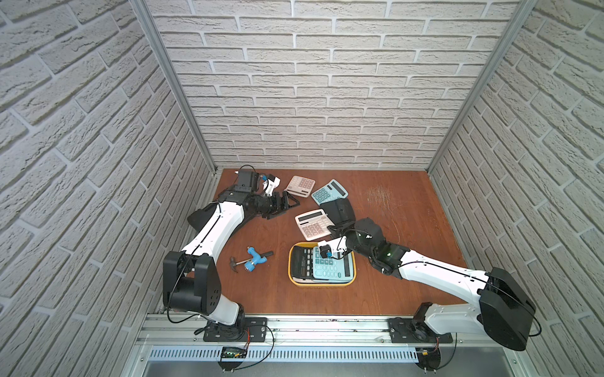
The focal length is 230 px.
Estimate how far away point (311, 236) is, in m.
0.783
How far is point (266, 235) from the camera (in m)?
0.983
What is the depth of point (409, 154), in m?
1.196
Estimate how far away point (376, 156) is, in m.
1.221
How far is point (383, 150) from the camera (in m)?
1.184
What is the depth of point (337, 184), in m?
1.113
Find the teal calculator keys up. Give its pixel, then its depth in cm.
(333, 190), 110.4 cm
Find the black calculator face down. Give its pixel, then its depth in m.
(342, 210), 1.014 m
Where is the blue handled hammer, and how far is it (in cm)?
(250, 264), 86.2 cm
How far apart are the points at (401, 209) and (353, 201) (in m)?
0.228
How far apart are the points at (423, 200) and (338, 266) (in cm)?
57.5
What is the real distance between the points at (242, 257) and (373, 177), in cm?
75.2
